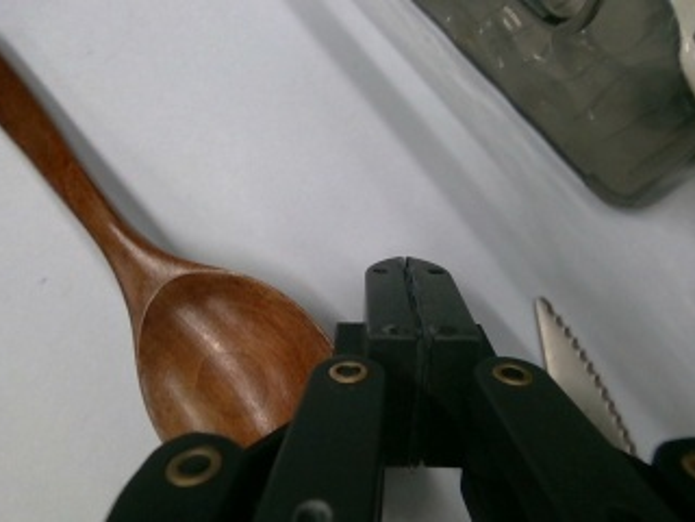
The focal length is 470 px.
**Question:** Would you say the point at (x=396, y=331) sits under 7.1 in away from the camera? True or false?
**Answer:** true

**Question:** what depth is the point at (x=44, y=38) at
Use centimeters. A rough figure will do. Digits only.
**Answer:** 15

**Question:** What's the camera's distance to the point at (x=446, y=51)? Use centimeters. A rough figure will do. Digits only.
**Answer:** 13

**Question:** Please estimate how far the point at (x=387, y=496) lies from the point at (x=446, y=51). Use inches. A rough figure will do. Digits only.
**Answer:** 5

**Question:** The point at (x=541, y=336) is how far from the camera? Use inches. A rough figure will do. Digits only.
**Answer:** 4

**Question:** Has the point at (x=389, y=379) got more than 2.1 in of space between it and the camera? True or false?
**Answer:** true

